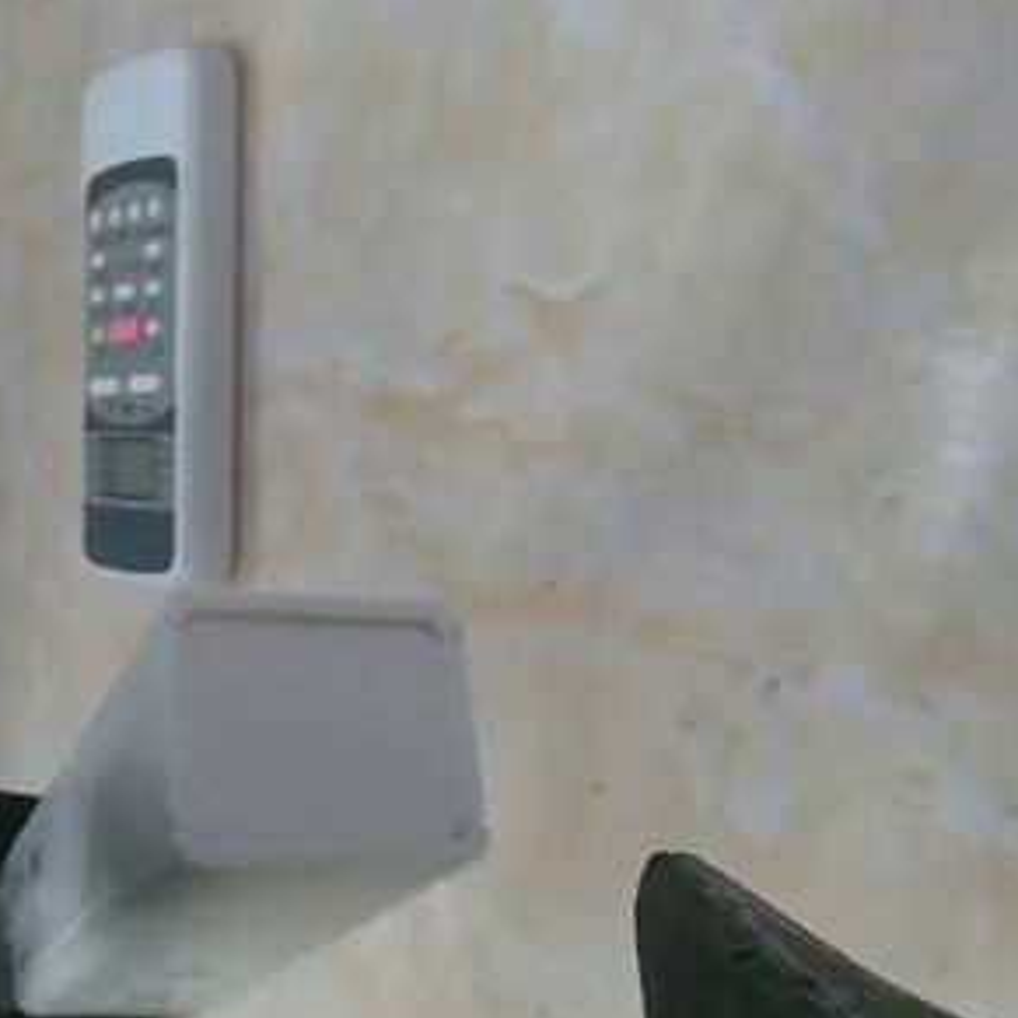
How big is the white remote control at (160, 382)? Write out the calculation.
True span ≈ 12.9 cm
Edge pixels: (160, 50), (160, 578)
Span in the image = 578 − 50 = 528 px
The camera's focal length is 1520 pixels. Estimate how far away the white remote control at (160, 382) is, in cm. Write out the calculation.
Depth = focal length × true span ÷ span in the image = 1520 × 12.9 ÷ 528 = 37.1 cm
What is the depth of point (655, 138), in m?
0.274
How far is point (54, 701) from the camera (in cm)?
46.4
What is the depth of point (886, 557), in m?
0.244
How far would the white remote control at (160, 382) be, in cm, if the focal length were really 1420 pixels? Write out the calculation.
Depth = focal length × true span ÷ span in the image = 1420 × 12.9 ÷ 528 = 34.7 cm
